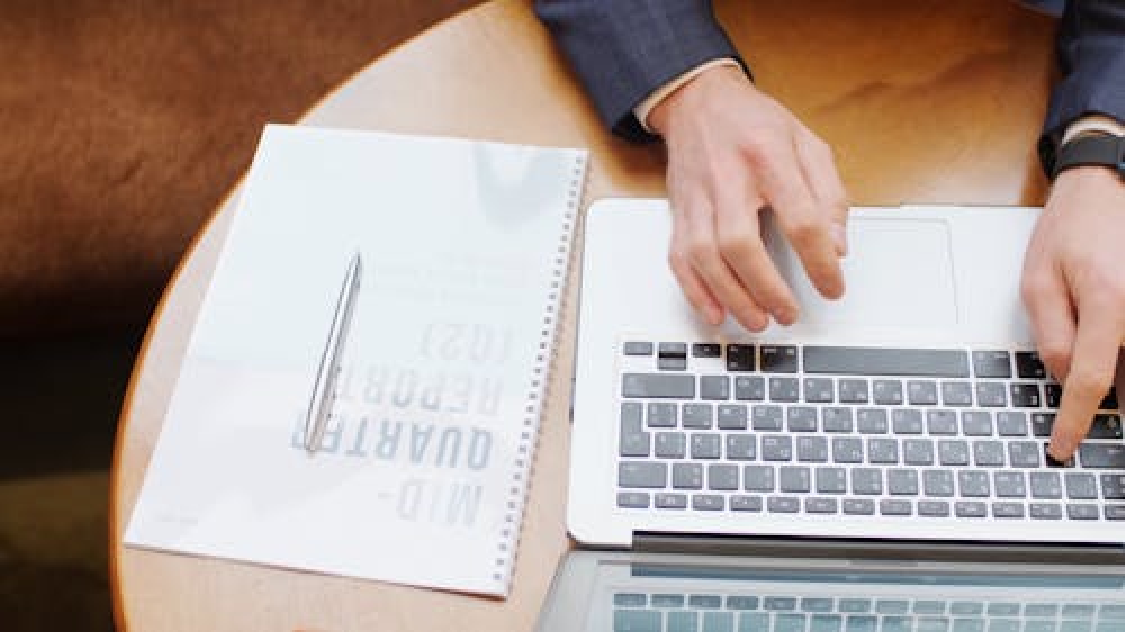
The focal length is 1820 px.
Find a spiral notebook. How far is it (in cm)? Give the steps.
Location: (397, 360)
Opposite edges: (266, 563), (482, 145)
Span in the image = √((482 - 266)² + (563 - 145)²) = 471 px
Actual span ≈ 27.6 cm
Distance from the camera = focal length × actual span / span in the image = 1820 × 27.6 / 471 = 106.6 cm
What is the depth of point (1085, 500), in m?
0.99
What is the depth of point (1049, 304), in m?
1.04
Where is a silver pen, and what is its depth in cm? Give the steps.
Location: (331, 358)
Opposite edges: (309, 453), (358, 253)
Span in the image = √((358 - 309)² + (453 - 253)²) = 206 px
Actual span ≈ 11.9 cm
Distance from the camera = focal length × actual span / span in the image = 1820 × 11.9 / 206 = 105.1 cm
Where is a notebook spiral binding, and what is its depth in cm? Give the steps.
Location: (538, 374)
Opposite edges: (498, 581), (583, 154)
Span in the image = √((583 - 498)² + (581 - 154)²) = 435 px
Actual span ≈ 24.2 cm
Distance from the camera = focal length × actual span / span in the image = 1820 × 24.2 / 435 = 101.3 cm
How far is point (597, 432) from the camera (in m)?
1.03
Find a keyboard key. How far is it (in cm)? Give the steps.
Location: (887, 360)
Opposite edges: (804, 358), (968, 365)
Span in the image = √((968 - 804)² + (365 - 358)²) = 164 px
Actual span ≈ 9.5 cm
Distance from the camera = focal length × actual span / span in the image = 1820 × 9.5 / 164 = 105.4 cm
